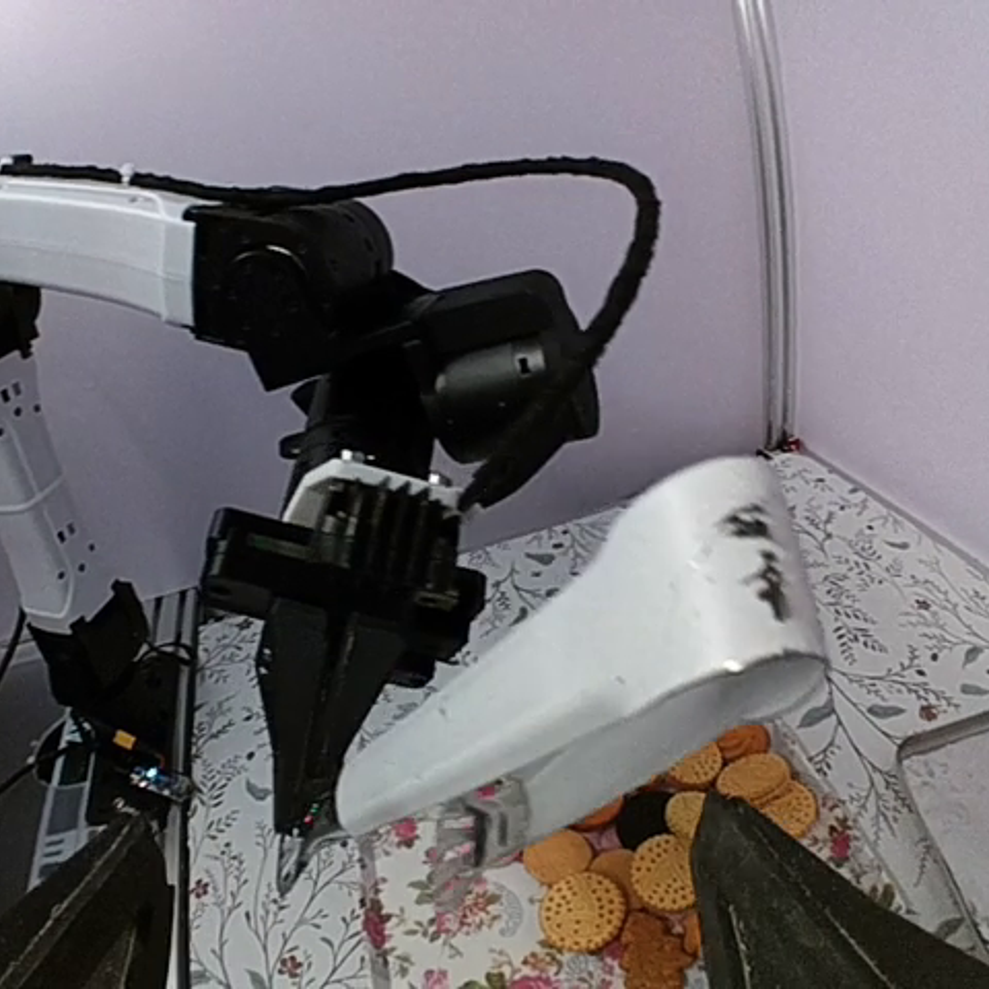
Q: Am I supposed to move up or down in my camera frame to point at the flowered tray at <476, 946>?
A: down
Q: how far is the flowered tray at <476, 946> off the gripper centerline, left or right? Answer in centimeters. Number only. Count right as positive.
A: 3.0
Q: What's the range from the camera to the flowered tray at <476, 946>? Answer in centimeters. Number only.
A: 34.2
